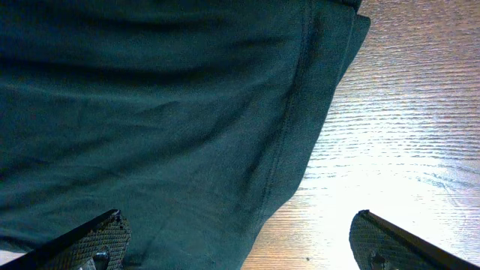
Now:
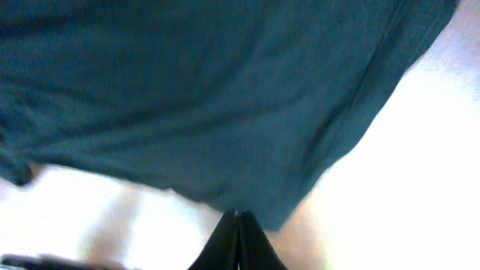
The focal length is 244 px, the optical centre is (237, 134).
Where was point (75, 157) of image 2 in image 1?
out of view
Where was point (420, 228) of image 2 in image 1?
out of view
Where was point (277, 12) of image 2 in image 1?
[102, 51]
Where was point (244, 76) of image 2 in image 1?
[88, 126]
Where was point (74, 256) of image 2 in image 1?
out of view
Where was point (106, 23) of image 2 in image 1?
out of view
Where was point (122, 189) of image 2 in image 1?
out of view
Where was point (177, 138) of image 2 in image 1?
[35, 202]
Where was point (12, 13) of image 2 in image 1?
out of view
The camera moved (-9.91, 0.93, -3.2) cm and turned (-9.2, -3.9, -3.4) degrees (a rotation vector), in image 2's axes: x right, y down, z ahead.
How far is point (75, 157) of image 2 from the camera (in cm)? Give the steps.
Match in image 1: out of view, so can't triangulate
Depth by eye ≈ 30.4 cm
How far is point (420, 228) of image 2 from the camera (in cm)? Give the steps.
Match in image 1: out of view, so can't triangulate
Depth by eye ≈ 26.9 cm
